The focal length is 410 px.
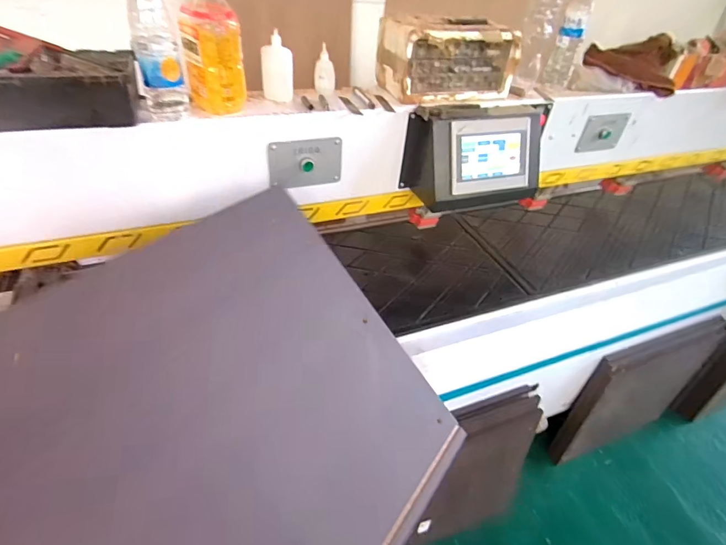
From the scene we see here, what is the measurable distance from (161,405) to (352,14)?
1807 mm

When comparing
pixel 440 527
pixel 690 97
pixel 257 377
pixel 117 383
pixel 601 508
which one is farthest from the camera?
pixel 601 508

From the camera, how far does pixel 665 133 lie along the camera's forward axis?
1196 mm

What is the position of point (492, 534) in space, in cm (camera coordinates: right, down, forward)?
(45.6, 92.0, 142.7)

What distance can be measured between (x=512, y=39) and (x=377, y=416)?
0.809 meters

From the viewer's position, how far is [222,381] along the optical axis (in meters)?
0.599

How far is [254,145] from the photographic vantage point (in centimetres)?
76.7

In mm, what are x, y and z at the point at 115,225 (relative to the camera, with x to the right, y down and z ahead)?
(-486, -91, 797)

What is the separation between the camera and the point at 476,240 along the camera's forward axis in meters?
1.332

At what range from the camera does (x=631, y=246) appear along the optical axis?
1394 millimetres

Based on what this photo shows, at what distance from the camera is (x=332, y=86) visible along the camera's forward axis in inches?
33.53

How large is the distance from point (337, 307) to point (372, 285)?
0.419 meters

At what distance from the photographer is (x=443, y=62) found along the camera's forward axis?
2.765 feet

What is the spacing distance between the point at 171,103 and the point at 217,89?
8.0cm

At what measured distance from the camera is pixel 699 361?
1.734m

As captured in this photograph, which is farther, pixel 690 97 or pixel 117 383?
pixel 690 97

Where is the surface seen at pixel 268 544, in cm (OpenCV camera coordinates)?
(-12.6, 36.4, 54.4)

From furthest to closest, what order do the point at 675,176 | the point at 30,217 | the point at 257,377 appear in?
the point at 675,176, the point at 30,217, the point at 257,377

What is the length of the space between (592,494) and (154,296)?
70.57 inches

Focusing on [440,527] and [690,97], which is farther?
[440,527]

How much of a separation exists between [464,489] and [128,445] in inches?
49.21

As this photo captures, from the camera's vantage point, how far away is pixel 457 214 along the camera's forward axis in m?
1.420

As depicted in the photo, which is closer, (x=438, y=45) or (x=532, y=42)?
(x=438, y=45)
